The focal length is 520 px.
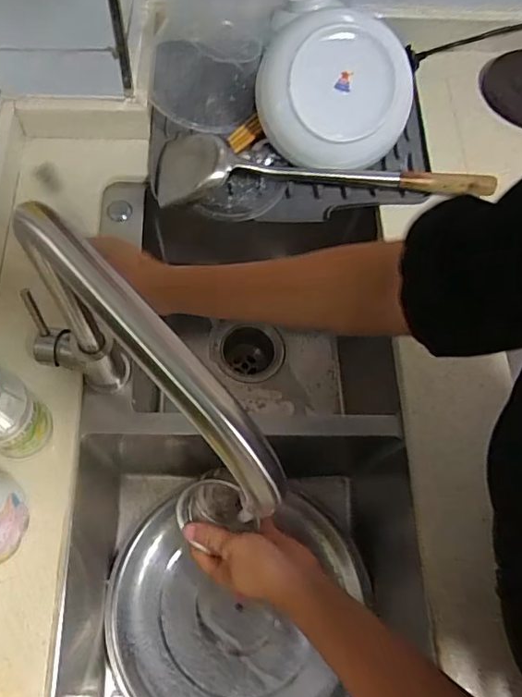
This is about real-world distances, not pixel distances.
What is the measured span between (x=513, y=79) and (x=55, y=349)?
0.723 metres

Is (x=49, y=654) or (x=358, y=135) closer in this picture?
(x=49, y=654)

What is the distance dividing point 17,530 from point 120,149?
487 millimetres

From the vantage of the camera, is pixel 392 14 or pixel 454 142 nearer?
pixel 392 14

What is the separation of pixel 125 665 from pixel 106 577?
0.103m

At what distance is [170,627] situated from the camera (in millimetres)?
660

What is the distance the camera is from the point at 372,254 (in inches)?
18.14

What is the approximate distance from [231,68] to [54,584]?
60.3 centimetres

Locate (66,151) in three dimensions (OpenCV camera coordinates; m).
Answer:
(-0.259, -0.262, 0.670)

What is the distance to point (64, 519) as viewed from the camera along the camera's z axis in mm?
510

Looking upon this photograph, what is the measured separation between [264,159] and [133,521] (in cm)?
50.7

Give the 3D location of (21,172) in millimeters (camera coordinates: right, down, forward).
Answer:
(-309, -227, 642)

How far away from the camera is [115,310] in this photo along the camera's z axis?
0.832 ft

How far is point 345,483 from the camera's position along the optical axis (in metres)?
0.756

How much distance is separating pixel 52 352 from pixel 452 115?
716 millimetres

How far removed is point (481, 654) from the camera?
1.654 feet

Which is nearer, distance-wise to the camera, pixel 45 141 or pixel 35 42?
pixel 35 42

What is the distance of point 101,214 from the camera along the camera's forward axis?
700 mm

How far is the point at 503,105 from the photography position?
765mm

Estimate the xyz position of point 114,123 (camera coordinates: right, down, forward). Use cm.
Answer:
(-19.2, -29.1, 65.8)

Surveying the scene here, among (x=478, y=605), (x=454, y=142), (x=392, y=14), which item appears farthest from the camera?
(x=454, y=142)

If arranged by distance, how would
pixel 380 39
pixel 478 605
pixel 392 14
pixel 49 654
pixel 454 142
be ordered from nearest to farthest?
pixel 49 654
pixel 478 605
pixel 380 39
pixel 392 14
pixel 454 142

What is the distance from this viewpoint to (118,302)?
0.255m
